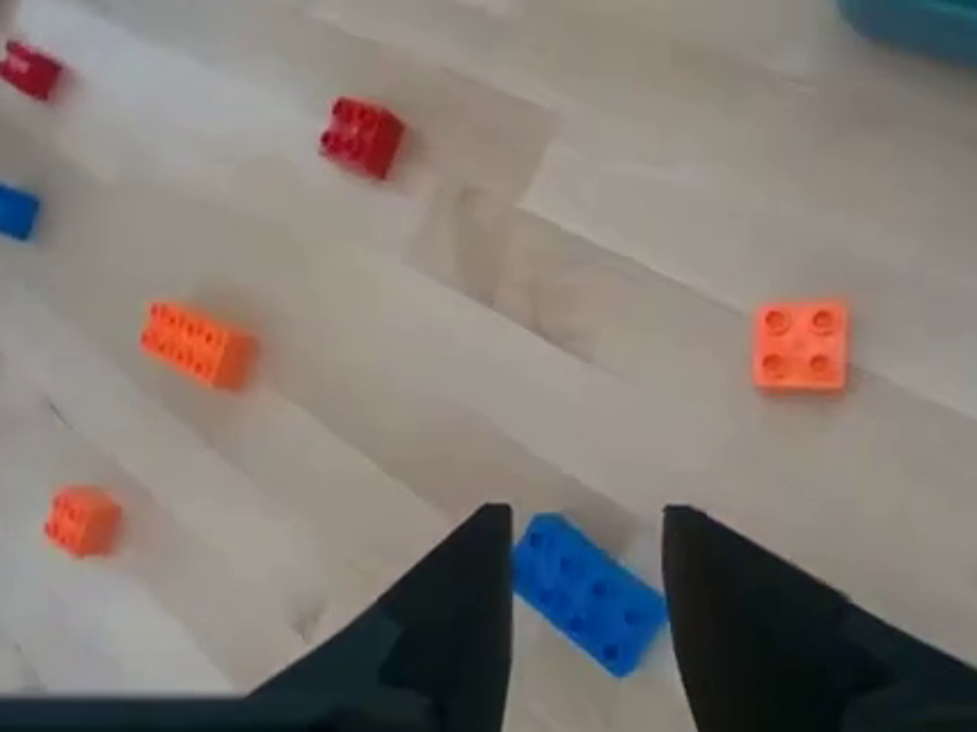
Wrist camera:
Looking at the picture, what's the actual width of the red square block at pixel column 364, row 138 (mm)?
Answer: I'd put it at 39 millimetres.
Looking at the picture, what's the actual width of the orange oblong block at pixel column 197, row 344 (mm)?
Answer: I'd put it at 35 millimetres.
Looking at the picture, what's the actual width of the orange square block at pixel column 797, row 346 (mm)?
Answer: I'd put it at 35 millimetres.
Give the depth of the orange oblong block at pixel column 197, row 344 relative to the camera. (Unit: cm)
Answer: Its depth is about 40.3 centimetres.
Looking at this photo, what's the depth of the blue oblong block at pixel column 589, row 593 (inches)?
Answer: It's roughly 11.4 inches from the lens.
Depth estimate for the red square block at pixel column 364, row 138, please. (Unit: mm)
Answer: It's roughly 371 millimetres from the lens.
